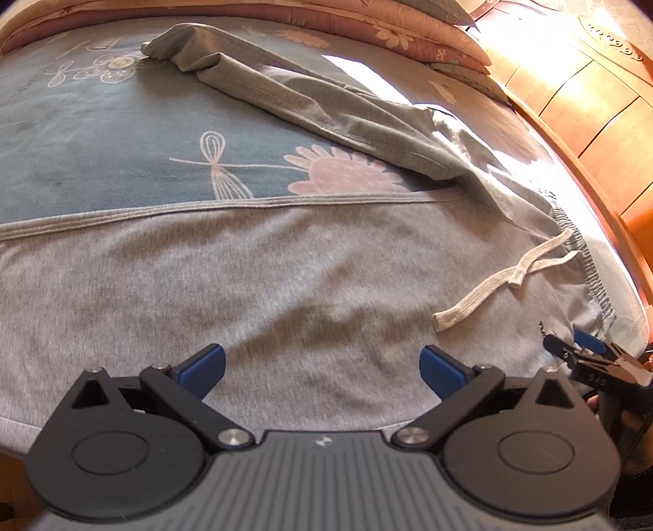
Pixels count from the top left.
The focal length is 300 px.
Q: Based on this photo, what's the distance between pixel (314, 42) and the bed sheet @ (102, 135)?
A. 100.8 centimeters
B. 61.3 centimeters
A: B.
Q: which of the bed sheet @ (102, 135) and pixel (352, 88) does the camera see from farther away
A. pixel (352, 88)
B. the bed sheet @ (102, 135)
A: A.
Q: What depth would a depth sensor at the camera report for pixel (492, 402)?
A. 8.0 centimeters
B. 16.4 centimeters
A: A.
